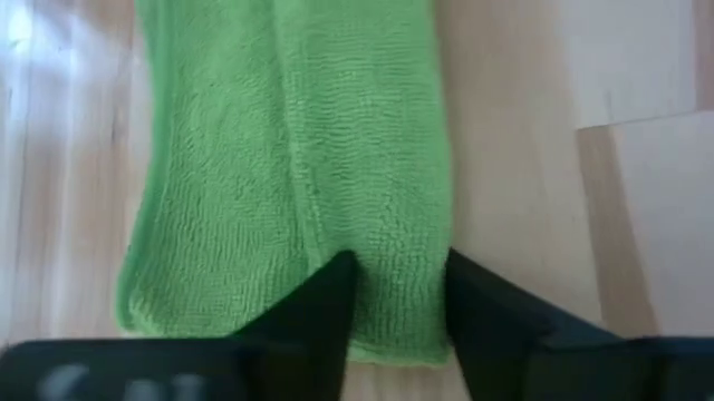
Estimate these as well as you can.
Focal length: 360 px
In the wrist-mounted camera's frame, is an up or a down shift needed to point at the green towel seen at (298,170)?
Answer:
up
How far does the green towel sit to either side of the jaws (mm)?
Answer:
left: 29 mm
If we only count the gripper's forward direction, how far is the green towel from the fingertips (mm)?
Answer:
13 mm
